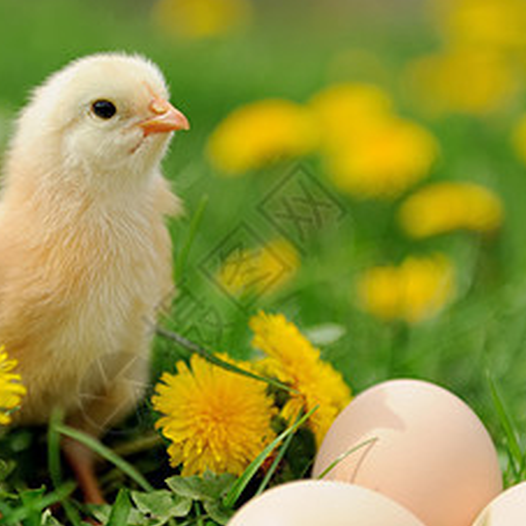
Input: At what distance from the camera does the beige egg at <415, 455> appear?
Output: 426 mm
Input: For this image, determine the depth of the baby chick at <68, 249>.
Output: 420 mm
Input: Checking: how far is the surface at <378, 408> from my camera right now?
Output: 437 mm
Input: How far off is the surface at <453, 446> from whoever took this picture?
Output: 429 mm
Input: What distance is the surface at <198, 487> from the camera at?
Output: 434 mm
